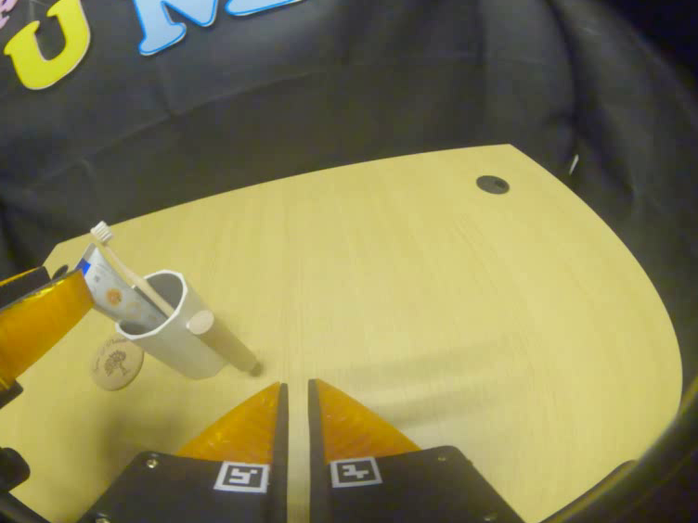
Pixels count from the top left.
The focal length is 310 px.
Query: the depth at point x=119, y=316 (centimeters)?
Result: 17.1cm.
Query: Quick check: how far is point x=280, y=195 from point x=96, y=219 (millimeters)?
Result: 528mm.
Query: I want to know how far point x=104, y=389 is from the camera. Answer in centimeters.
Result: 23.4cm.
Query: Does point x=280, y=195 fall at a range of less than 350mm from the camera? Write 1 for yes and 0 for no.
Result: 0
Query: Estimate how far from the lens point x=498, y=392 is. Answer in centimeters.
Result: 21.1cm.
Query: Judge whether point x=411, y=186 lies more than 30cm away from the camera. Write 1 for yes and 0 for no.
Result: 1
